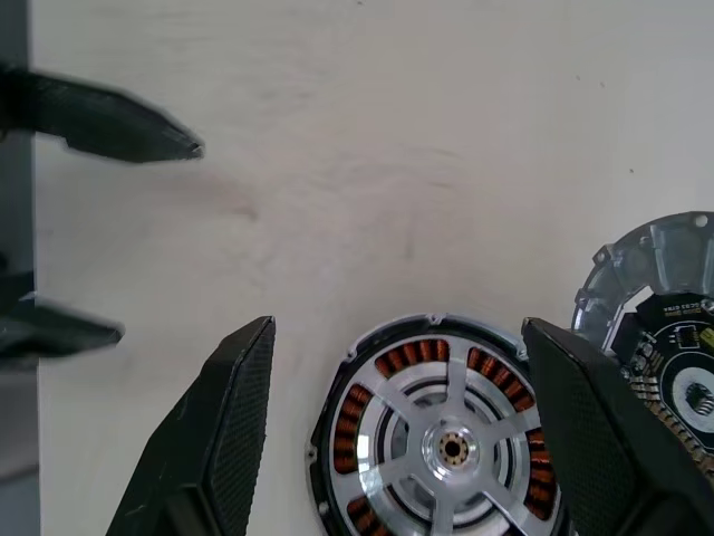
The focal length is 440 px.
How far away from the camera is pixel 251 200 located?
0.203 m

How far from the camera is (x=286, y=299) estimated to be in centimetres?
18.4

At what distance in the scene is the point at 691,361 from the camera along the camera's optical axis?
11.7cm

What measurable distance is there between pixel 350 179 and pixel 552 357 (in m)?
0.148

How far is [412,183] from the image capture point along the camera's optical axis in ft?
0.720

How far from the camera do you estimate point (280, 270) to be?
0.622ft

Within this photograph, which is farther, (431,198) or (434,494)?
(431,198)

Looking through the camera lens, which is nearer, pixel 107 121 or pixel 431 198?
pixel 107 121

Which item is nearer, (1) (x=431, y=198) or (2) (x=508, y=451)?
(2) (x=508, y=451)

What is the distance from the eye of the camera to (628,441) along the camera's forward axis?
0.065 m

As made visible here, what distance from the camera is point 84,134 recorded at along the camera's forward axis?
0.508 ft

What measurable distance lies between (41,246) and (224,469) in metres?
0.160

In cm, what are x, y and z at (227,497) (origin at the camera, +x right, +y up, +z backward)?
(-1.9, -3.6, -6.8)

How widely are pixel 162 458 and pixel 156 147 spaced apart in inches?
4.93

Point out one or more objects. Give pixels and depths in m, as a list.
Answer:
- rotor (452, 448): 0.141 m

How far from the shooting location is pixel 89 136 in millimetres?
155

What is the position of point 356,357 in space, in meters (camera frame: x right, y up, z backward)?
(0.002, -0.030, -0.148)
